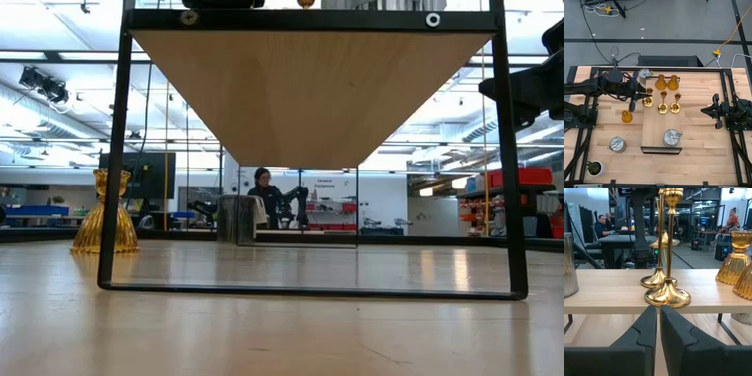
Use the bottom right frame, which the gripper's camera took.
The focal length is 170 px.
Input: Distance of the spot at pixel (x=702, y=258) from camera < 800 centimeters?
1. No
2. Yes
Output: 2
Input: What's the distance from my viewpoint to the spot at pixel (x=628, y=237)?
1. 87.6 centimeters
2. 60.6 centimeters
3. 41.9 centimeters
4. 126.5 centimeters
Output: 4
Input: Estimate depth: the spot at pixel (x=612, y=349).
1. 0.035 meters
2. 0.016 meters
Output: 1
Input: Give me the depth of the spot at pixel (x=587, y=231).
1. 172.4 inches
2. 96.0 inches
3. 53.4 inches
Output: 1
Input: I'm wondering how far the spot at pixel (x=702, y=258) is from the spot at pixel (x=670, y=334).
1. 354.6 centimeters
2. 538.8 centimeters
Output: 2
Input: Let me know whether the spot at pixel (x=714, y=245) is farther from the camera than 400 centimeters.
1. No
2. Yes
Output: 2
